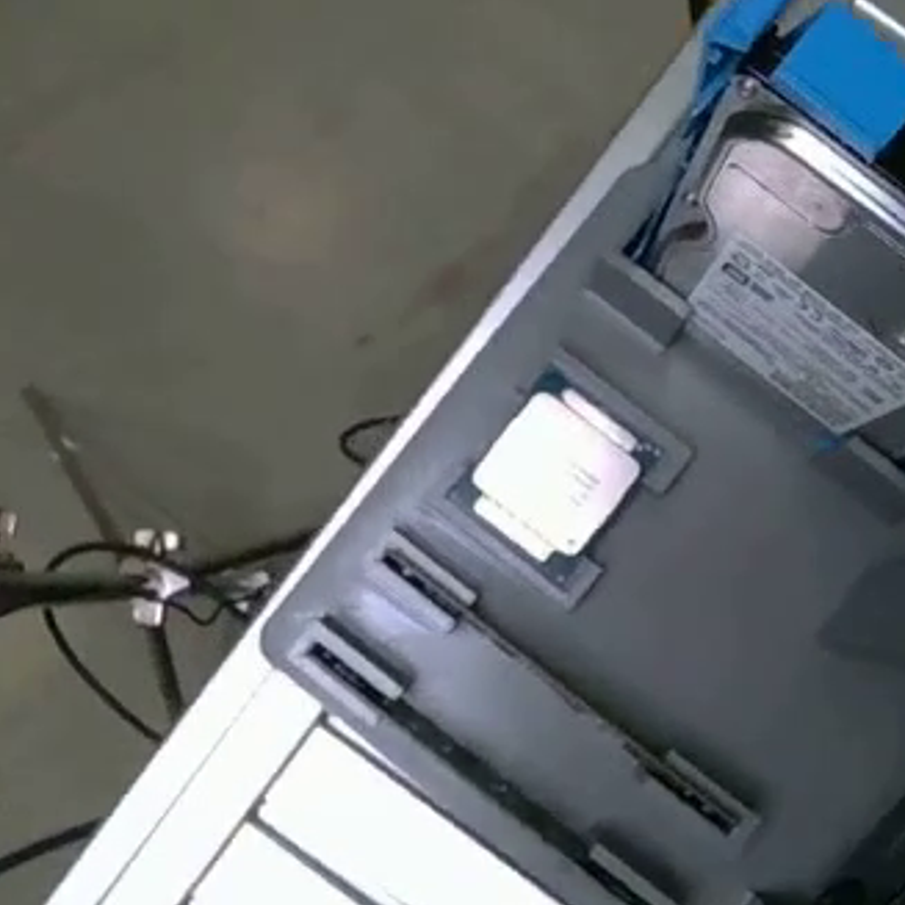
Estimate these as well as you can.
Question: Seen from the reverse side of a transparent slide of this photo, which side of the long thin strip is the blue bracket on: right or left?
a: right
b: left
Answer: b

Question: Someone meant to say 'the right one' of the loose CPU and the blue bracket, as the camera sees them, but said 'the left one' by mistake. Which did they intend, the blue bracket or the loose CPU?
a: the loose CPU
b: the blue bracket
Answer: b

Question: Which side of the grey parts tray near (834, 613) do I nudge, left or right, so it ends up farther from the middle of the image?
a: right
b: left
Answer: b

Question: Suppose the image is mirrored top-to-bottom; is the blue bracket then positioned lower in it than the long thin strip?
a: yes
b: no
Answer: a

